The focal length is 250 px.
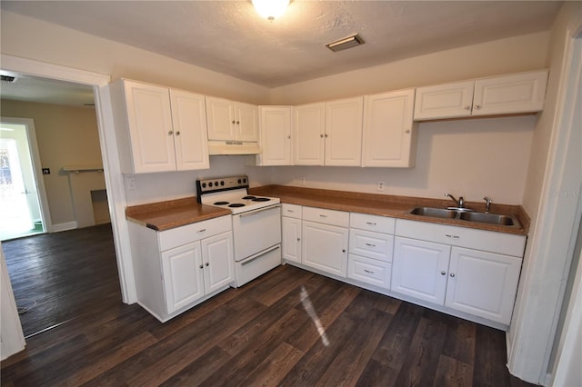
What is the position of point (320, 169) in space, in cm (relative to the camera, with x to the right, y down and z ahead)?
(41, -34, 342)

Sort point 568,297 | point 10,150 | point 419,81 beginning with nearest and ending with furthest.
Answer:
1. point 568,297
2. point 419,81
3. point 10,150

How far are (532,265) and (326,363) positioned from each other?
1.45 m

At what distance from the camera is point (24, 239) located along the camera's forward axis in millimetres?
4328

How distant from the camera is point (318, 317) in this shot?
7.28 ft

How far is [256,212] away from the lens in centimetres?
279

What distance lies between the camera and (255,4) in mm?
1487

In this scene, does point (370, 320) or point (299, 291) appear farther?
point (299, 291)

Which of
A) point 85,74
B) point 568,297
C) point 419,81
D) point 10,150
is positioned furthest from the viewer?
point 10,150

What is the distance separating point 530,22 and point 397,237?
1.95 metres

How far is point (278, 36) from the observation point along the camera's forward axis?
2.06m

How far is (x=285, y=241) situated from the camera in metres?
3.17

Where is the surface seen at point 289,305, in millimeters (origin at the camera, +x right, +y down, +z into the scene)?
(-13, 1096, 2395)

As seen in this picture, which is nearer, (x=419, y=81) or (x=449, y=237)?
(x=449, y=237)

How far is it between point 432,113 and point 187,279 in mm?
2726

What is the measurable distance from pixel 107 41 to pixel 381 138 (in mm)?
2661

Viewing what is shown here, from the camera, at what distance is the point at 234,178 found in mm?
3250

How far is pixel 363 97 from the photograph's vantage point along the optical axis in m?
2.62

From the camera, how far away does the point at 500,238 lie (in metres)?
1.88

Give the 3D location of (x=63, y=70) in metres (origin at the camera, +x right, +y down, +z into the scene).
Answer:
(-1.76, -0.95, 1.90)

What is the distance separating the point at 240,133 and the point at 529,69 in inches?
108

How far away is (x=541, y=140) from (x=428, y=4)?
1242 mm

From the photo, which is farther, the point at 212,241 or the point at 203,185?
the point at 203,185
